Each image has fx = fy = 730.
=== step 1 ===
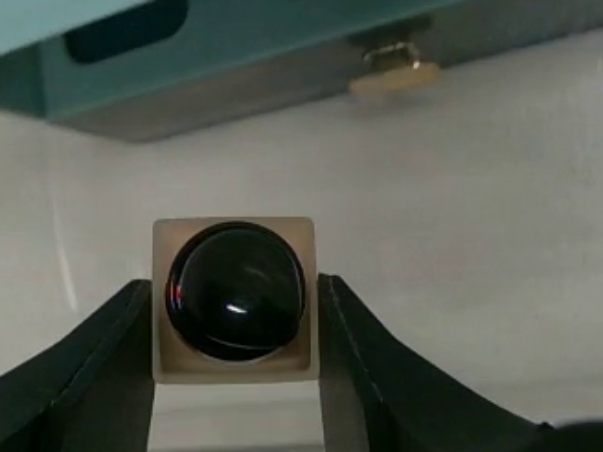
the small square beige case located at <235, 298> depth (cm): 13.4
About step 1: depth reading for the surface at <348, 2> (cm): 27.7
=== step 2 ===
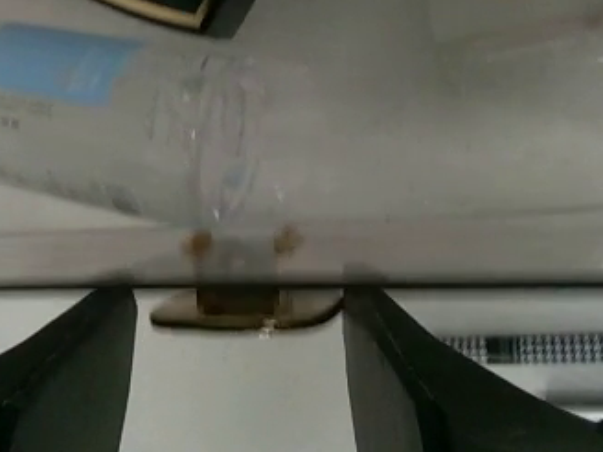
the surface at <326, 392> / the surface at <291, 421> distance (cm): 1.9
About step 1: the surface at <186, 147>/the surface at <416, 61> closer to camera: surface at <416, 61>
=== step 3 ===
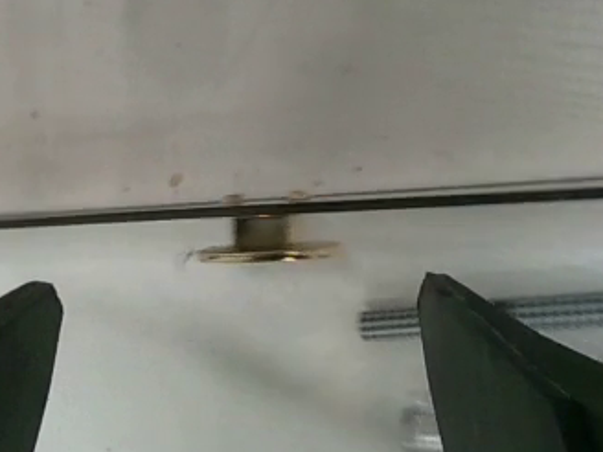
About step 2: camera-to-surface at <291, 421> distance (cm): 27.9
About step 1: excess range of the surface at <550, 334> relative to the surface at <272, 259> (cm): 19.0
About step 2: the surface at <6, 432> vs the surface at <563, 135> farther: surface at <563, 135>
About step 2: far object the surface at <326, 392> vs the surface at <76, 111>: surface at <326, 392>
